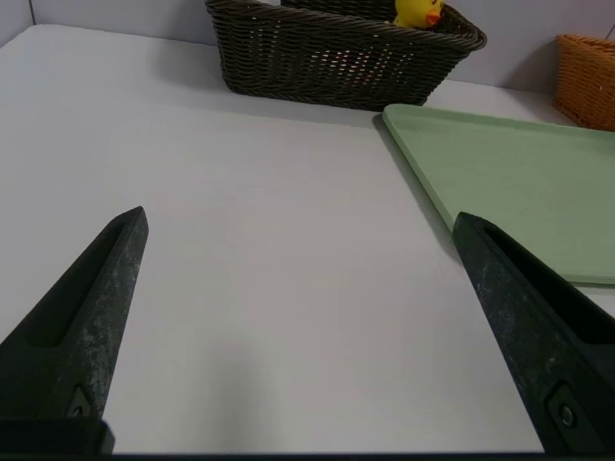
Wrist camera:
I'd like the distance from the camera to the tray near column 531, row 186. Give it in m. About 0.413 m.
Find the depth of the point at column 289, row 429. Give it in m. About 0.182 m.
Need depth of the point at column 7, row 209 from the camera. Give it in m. About 0.248 m.
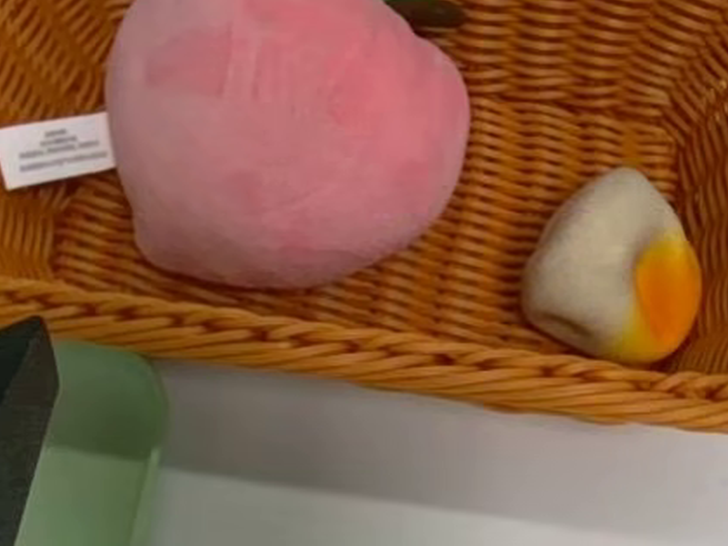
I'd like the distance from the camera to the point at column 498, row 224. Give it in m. About 0.426 m.
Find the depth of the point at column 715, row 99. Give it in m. About 0.425 m.
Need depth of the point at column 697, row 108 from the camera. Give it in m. About 0.432 m.
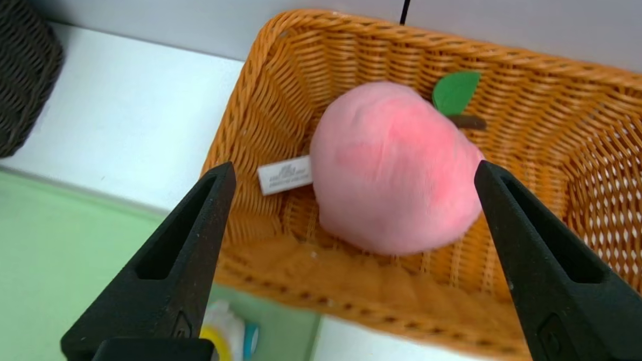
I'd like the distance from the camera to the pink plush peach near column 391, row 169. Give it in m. About 0.206 m.
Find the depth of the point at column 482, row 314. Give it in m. About 0.215 m.
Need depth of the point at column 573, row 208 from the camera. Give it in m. About 0.272 m.
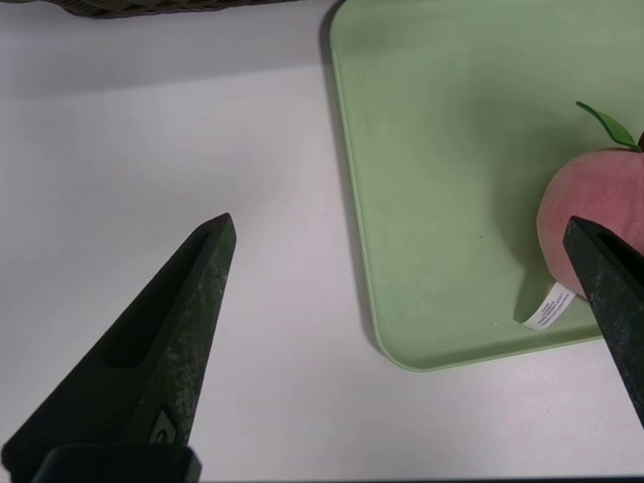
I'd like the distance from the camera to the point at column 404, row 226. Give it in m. About 0.316 m.
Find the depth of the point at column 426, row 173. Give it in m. About 0.318 m.
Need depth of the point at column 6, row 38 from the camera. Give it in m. About 0.327 m.
